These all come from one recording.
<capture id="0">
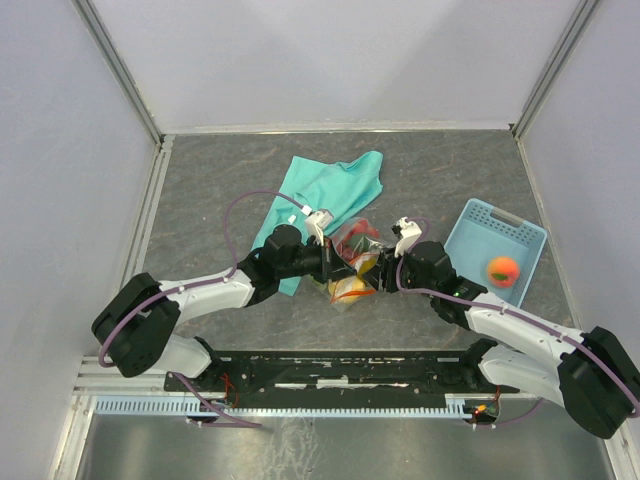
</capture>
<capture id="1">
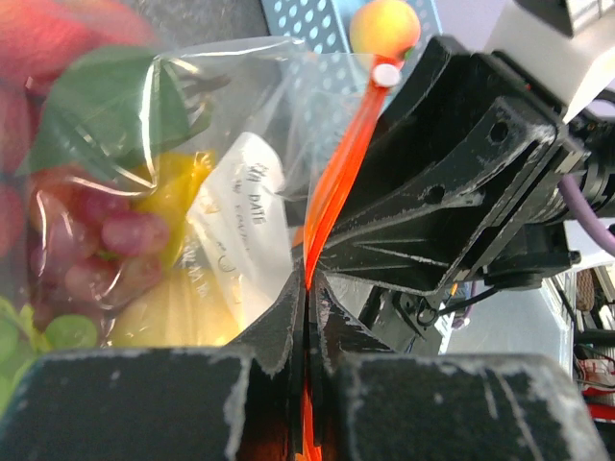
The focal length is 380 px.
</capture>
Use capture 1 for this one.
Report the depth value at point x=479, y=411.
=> 3.0 centimeters
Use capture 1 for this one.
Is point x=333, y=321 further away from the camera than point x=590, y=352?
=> Nope
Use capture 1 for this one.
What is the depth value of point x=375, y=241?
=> 17.5 centimeters
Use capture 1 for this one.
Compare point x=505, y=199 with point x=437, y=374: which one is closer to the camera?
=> Point x=437, y=374
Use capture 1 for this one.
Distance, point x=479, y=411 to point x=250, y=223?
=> 13.1 centimeters
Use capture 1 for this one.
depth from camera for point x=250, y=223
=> 15.3 centimeters
